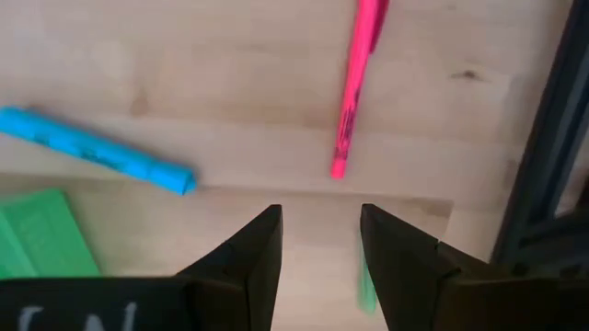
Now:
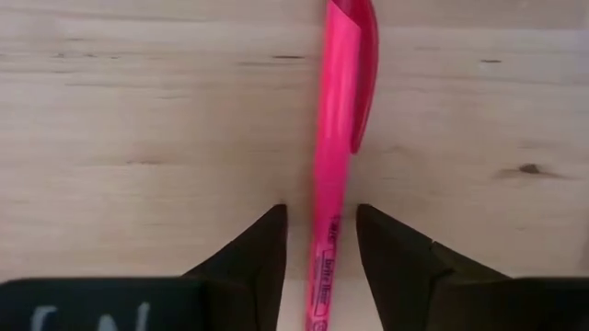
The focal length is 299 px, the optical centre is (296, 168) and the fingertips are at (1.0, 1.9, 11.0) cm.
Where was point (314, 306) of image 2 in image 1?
[341, 140]
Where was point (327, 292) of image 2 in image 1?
[349, 133]
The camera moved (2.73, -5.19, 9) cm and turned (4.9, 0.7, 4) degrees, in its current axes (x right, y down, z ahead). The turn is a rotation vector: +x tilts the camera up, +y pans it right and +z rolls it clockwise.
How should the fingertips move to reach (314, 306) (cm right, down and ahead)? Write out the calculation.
Same point in image 1: (341, 140)
Lens distortion: small
Corrected for the turn = (341, 140) rotated by (-4.9, -0.7, -4) degrees = (336, 163)
Parallax in y = 163 − 306 = -143 px
Pixels from centre = 163 − 168 = -5 px
Depth = (focal length × move down − pixels from centre × move ahead) / parallax = (299 × (-5.19) − (-5) × 9) / (-143) = (-1551.81 − (-45)) / (-143) = -1506.81 / (-143) = 10.5 cm
Right of the camera = (x − centre x) × depth / focal length = (314 − 296) × 10.5 / 299 = 0.6 cm
Down from the camera = (y − centre y) × depth / focal length = (306 − 168) × 10.5 / 299 = 4.8 cm
From the fingertips = (right, down, depth) − fingertips = (0.6, 4.8, 10.5) − (1.0, 1.9, 11.0) = (-0.4, 2.9, -0.5) cm
Between the fingers? no
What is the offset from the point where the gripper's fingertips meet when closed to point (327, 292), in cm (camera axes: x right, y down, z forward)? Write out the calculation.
Same point in image 1: (349, 133)
Lens distortion: small
Corrected for the turn = (349, 133) rotated by (-4.9, -0.7, -4) degrees = (343, 155)
Parallax in y = 155 − 292 = -137 px
Pixels from centre = 155 − 168 = -13 px
Depth = (focal length × move down − pixels from centre × move ahead) / parallax = (299 × (-5.19) − (-13) × 9) / (-137) = (-1551.81 − (-117)) / (-137) = -1434.81 / (-137) = 10.5 cm
Right of the camera = (x − centre x) × depth / focal length = (327 − 296) × 10.5 / 299 = 1.1 cm
Down from the camera = (y − centre y) × depth / focal length = (292 − 168) × 10.5 / 299 = 4.4 cm
From the fingertips = (right, down, depth) − fingertips = (1.1, 4.4, 10.5) − (1.0, 1.9, 11.0) = (0.1, 2.5, -0.5) cm
Between the fingers? no
